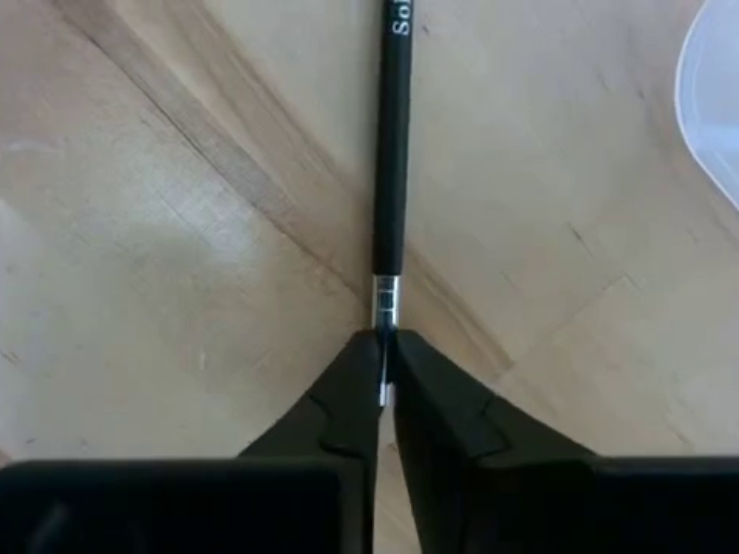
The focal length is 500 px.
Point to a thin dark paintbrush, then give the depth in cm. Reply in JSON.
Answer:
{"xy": [390, 170], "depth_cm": 10.0}

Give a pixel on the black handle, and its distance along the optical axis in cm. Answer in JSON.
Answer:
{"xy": [393, 139], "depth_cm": 9.9}

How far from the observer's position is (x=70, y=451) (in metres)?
0.11

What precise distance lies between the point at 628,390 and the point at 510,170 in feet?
0.19

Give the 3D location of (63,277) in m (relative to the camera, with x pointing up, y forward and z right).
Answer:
(0.000, 0.106, -0.067)

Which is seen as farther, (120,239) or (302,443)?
(120,239)

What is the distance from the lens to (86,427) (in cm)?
11.2

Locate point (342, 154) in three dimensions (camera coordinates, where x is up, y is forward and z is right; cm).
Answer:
(2.5, 10.4, -0.6)

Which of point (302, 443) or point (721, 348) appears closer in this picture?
point (302, 443)

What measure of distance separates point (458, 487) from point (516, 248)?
0.202ft

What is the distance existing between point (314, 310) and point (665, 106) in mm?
86

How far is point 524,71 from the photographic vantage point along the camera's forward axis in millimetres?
104

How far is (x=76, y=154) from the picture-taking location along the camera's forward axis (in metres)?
0.10

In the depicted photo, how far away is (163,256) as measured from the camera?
10.7 cm

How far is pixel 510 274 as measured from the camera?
11.2 centimetres

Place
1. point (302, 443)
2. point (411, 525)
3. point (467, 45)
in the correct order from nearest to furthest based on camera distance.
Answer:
point (302, 443), point (467, 45), point (411, 525)

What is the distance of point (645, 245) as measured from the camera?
11.3 cm

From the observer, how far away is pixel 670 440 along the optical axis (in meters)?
0.12

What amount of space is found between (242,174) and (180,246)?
2.1 cm
